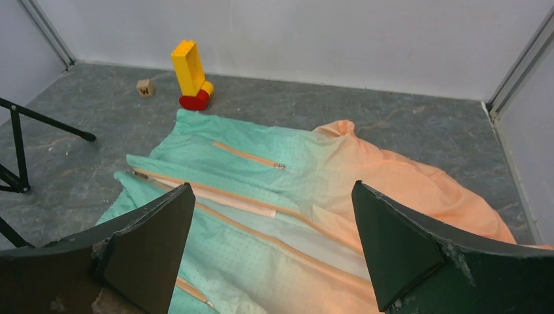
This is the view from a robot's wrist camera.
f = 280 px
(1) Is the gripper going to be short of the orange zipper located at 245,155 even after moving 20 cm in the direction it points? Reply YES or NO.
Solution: YES
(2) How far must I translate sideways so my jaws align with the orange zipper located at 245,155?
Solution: Left: 5.7 cm
